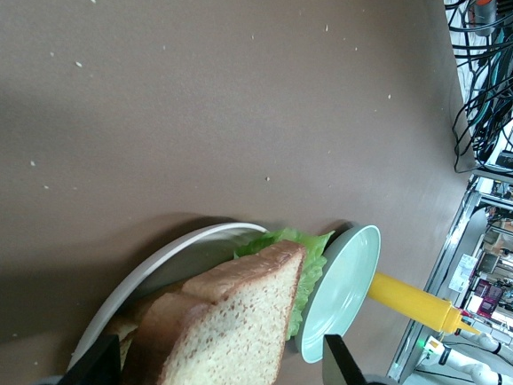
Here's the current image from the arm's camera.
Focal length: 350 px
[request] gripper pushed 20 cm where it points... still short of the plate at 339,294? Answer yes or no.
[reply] yes
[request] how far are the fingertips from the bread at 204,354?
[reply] 1.3 cm
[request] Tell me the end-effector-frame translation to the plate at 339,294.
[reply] right: 15.4 cm, down: 9.4 cm, forward: 35.1 cm
